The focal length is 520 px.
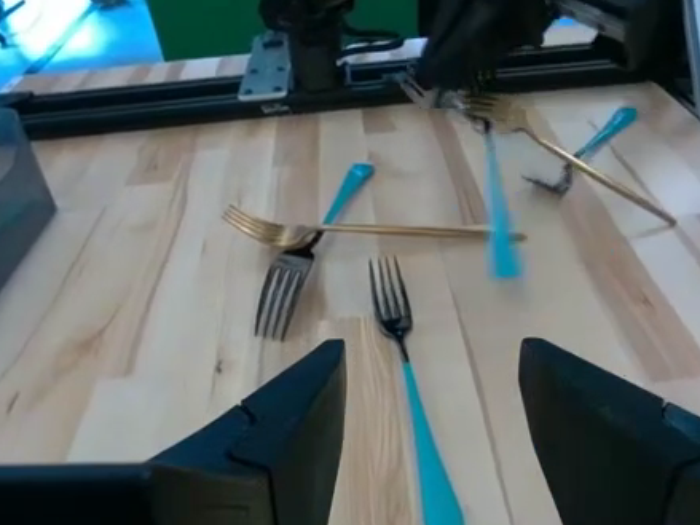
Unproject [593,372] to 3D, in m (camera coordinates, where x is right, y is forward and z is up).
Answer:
(0.041, 0.084, -0.019)

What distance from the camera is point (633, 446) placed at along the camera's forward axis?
6.2cm

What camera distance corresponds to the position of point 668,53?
0.508m

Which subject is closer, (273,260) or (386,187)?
(273,260)

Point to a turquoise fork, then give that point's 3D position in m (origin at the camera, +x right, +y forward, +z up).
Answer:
(408, 382), at (0.033, 0.284, -0.066)

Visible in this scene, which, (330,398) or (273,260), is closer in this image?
(330,398)

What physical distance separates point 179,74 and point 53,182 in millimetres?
227

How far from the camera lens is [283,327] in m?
0.325

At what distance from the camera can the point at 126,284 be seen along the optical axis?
37.1 cm

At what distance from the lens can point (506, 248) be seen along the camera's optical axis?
0.358m

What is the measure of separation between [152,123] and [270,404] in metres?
0.533

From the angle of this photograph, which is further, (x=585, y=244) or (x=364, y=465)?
(x=585, y=244)

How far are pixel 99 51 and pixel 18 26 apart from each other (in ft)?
2.640

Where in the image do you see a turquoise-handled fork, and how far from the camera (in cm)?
[501, 206], 39.4 cm

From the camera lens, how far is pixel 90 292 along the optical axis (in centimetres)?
36.9

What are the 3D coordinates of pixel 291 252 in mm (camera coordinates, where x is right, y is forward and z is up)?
(-40, 364, 7)

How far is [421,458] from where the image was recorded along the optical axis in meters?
0.249

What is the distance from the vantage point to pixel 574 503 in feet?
0.259

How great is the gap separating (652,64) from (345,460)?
51.5cm
